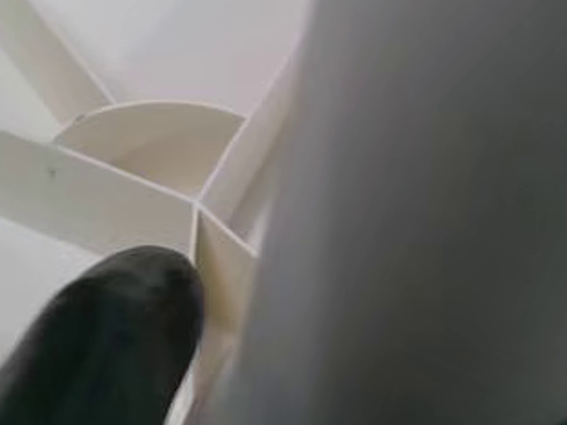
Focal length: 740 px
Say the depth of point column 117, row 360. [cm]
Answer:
About 6.7 centimeters
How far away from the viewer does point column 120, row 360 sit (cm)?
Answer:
About 6.8 centimeters
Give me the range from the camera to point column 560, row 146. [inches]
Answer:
About 2.6 inches
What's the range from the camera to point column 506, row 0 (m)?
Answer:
About 0.061 meters
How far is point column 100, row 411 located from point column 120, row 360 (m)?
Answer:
About 0.007 meters
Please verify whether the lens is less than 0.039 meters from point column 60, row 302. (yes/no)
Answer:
No
